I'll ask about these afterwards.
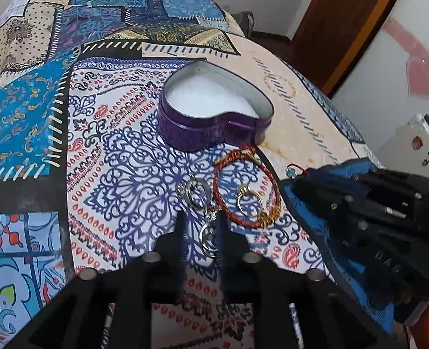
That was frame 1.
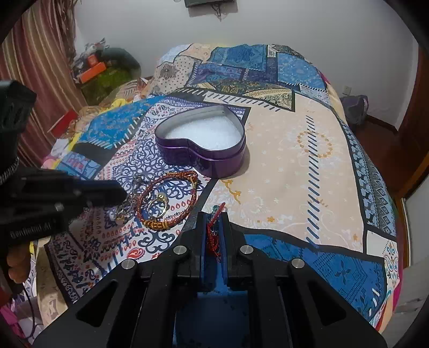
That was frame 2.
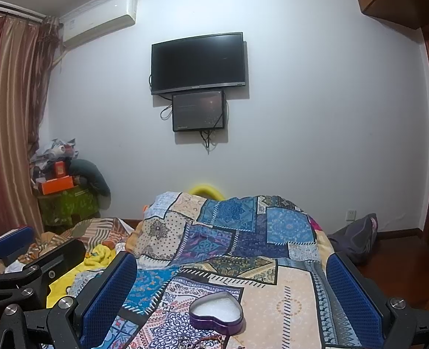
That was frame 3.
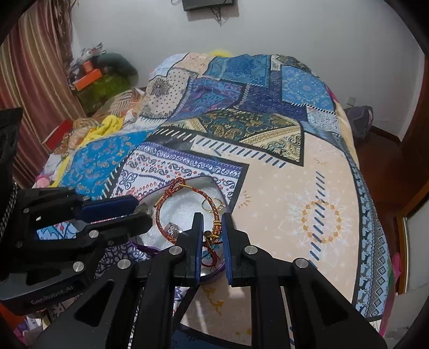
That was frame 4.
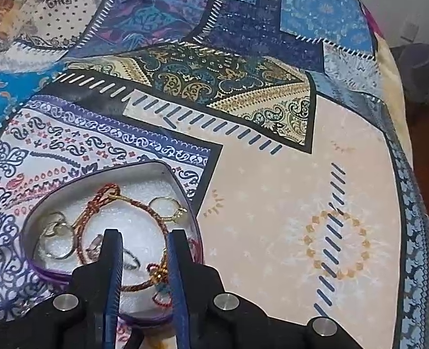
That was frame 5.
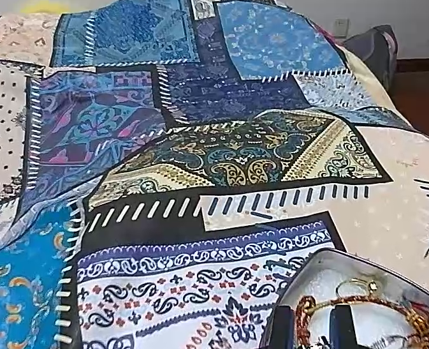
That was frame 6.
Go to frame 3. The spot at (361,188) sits 62.5 inches from the camera.
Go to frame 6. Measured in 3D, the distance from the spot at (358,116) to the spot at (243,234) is 8.3 inches.
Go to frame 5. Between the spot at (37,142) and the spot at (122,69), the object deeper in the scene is the spot at (122,69).
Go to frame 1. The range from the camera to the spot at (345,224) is 4.5 inches.
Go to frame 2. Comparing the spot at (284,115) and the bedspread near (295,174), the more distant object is the spot at (284,115).
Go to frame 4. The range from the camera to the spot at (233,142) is 9.1 inches.
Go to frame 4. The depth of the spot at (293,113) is 16.7 inches.
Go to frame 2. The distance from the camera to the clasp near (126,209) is 5.9 inches.
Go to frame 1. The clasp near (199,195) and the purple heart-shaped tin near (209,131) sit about 1.9 inches from each other.
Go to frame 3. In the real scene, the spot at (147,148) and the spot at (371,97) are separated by 74.8 inches, point to point.
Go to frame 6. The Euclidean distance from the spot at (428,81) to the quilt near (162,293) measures 81.0 inches.
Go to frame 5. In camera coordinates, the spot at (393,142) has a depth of 12.7 inches.
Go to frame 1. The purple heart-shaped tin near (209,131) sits 6.2 inches from the camera.
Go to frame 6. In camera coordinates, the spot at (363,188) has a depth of 11.5 inches.
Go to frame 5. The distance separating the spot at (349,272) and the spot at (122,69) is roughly 9.9 inches.
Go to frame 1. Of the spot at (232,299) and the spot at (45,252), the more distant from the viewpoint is the spot at (45,252).
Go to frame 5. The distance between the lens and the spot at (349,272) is 8.2 inches.
